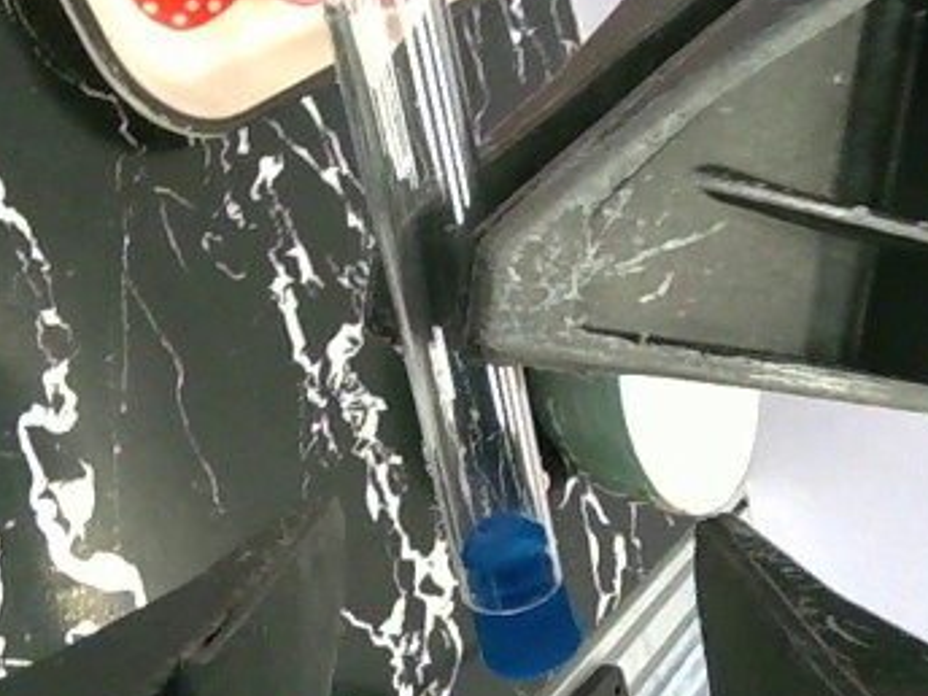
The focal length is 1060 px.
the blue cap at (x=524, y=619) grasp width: 1.0 cm
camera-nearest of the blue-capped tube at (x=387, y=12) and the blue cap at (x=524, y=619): the blue-capped tube
